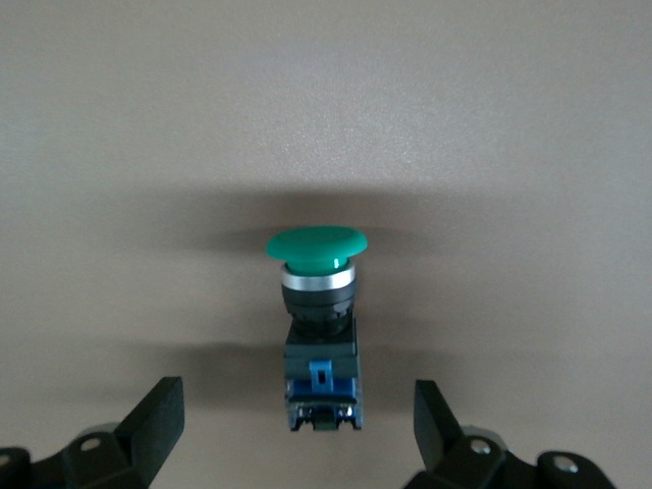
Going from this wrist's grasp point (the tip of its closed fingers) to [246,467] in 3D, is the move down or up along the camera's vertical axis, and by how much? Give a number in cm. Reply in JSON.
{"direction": "down", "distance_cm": 5.2}

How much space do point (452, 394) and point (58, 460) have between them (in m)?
0.156

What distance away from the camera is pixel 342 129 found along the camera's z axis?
0.169 meters

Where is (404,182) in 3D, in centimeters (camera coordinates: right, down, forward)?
(3.3, -2.8, 17.2)

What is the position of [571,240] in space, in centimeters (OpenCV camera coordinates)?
(10.7, -0.2, 17.3)

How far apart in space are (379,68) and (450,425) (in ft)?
0.450

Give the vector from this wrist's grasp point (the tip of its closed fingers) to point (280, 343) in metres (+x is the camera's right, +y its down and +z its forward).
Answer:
(-0.012, -0.013, 0.023)

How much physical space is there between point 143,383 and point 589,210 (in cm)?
22.3

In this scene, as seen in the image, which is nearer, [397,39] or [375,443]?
[397,39]

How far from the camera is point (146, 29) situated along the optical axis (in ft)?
0.544

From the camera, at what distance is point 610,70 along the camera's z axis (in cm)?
16.1

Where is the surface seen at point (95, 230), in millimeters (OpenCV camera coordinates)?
(-108, -7, 181)

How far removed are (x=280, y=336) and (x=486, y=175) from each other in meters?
0.118

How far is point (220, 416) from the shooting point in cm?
19.4

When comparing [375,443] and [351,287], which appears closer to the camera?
[351,287]

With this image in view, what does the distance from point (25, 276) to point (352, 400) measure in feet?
0.539

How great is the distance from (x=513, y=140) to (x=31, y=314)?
0.238 meters

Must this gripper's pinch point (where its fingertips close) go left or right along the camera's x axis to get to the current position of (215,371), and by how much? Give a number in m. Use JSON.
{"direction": "left", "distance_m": 0.044}

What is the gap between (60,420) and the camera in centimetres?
19.8

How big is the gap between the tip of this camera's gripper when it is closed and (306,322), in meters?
0.032

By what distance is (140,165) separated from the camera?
176mm

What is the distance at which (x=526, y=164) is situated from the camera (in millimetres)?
168

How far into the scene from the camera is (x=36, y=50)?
169 millimetres

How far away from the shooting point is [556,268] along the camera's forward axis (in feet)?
0.575

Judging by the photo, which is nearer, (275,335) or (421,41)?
(421,41)
